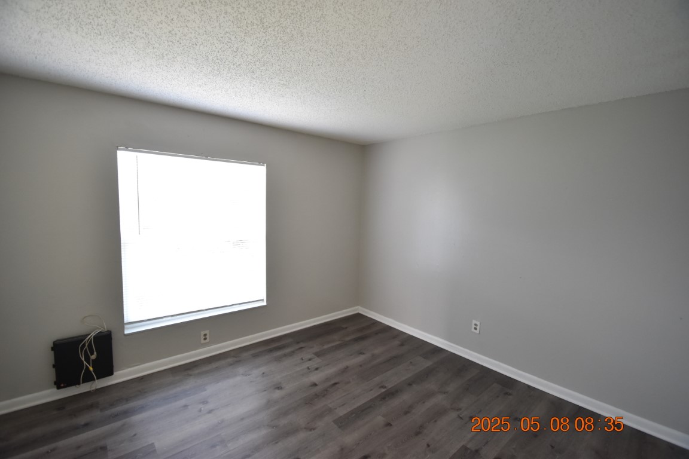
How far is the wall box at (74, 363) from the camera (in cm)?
226.8
